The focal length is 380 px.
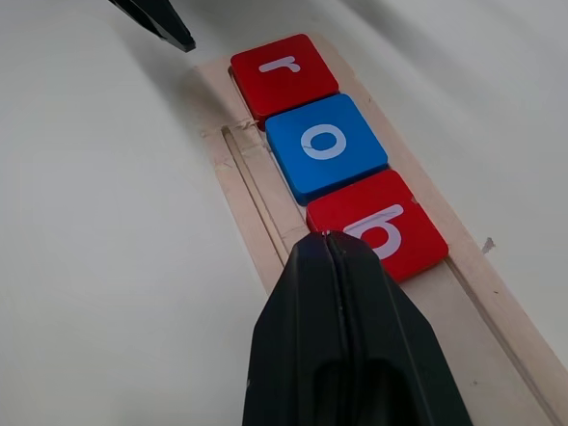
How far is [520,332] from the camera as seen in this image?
9.8 centimetres

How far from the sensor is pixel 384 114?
0.13 m

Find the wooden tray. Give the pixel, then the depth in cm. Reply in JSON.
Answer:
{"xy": [508, 338], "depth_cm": 9.7}

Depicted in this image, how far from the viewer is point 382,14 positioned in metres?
0.16

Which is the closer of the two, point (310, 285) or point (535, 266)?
point (310, 285)

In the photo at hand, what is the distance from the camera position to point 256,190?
11.3 centimetres

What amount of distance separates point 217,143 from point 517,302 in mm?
97

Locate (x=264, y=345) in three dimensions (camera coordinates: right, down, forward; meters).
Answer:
(-0.003, 0.022, 0.064)

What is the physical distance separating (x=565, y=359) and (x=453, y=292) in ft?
0.10

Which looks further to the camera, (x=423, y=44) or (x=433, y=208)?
(x=423, y=44)

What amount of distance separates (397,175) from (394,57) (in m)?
0.06

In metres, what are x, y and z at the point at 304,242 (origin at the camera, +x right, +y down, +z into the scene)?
(0.005, 0.007, 0.090)

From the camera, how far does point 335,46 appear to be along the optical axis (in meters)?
0.15

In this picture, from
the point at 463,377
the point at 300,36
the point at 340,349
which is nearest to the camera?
the point at 340,349

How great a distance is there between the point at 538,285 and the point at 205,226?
9.7cm

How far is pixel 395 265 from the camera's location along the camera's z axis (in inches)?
3.84

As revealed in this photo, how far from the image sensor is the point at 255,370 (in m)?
0.06

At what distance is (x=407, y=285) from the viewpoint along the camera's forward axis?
10.2 centimetres
